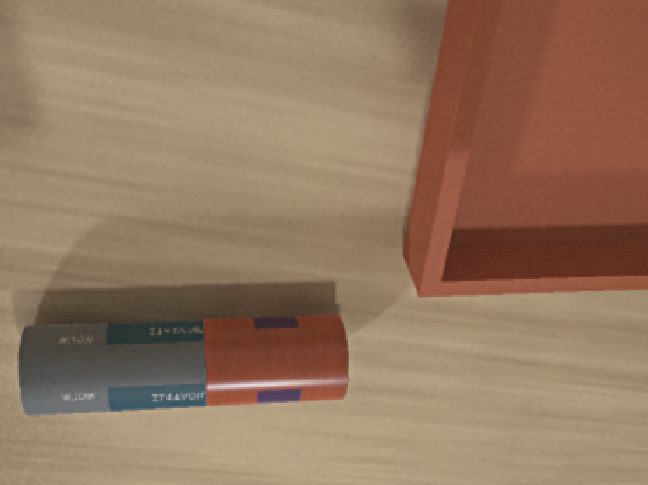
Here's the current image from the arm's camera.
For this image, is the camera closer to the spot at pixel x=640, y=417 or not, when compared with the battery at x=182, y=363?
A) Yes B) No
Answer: B
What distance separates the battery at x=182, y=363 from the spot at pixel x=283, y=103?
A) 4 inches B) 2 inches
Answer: B
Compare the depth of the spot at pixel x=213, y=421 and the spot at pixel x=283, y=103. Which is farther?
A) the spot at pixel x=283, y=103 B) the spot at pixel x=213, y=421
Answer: B
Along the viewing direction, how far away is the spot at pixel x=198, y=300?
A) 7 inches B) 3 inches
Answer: A
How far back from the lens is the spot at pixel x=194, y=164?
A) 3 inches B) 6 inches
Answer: B
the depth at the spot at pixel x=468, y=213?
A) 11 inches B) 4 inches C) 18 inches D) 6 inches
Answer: D
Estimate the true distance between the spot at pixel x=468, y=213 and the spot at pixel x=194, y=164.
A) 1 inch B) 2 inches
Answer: B
